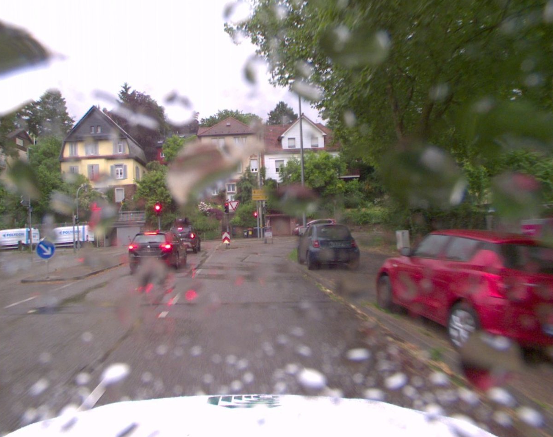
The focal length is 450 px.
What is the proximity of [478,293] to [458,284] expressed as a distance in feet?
1.05

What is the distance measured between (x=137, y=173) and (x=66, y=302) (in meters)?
50.5

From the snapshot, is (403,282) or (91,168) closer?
(403,282)

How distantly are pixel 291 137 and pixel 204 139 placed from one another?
11.7 m

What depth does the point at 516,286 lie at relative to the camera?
5.02m

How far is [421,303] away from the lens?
642 centimetres

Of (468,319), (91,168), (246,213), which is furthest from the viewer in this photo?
(91,168)

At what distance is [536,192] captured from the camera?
26.9 metres

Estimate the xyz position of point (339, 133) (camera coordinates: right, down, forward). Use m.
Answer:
(3.32, -4.62, 24.97)

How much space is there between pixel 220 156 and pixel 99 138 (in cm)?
1613

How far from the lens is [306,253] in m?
15.6

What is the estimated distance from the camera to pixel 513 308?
196 inches

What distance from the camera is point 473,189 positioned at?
56.9 meters

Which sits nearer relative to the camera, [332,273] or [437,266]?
[437,266]

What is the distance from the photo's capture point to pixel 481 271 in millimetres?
5191

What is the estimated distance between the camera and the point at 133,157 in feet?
192

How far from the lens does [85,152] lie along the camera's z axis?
190 ft

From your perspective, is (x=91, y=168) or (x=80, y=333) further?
(x=91, y=168)

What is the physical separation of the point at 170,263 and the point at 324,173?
39640 millimetres

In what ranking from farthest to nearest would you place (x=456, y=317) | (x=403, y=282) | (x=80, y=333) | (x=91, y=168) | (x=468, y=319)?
(x=91, y=168) > (x=80, y=333) > (x=403, y=282) > (x=468, y=319) > (x=456, y=317)

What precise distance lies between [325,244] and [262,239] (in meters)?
23.2

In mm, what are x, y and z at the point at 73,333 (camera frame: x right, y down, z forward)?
(-6308, 3521, 13190)

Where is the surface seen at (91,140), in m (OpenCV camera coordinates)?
(-25.04, -10.25, 57.85)
